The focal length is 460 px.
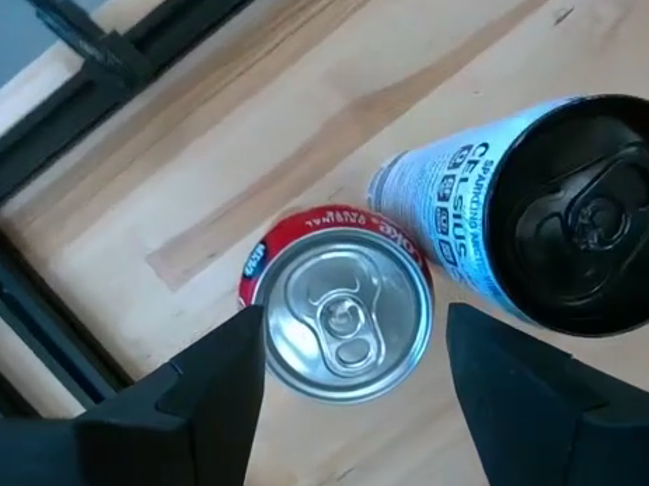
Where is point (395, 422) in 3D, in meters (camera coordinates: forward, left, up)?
(0.268, -0.042, -0.107)

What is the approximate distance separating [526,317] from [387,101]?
172 mm

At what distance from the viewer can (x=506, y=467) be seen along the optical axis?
0.08 meters

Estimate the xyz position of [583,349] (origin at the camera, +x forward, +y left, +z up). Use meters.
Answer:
(0.270, -0.155, -0.064)

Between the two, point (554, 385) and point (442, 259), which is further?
point (442, 259)

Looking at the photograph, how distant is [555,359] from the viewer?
0.247ft

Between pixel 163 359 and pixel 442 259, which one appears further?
pixel 163 359

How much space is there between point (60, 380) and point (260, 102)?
0.593 ft

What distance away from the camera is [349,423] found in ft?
0.87

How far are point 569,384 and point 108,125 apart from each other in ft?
0.80

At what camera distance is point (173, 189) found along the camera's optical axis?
24.5 cm

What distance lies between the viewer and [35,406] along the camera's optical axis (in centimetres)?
25.1

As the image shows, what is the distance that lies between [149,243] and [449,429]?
0.674ft

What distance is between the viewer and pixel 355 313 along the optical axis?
0.13 metres

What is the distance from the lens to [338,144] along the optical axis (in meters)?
0.25

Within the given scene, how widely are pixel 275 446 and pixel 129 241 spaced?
0.475ft

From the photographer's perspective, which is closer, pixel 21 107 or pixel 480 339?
pixel 480 339

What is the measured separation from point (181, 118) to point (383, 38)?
0.12 m

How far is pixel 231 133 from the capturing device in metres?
0.24

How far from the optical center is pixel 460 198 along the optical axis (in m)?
0.11

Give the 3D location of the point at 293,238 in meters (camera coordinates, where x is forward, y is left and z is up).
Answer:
(0.134, 0.009, 0.001)

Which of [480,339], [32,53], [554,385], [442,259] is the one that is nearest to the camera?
[554,385]

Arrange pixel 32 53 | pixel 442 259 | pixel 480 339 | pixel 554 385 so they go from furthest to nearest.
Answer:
pixel 32 53, pixel 442 259, pixel 480 339, pixel 554 385
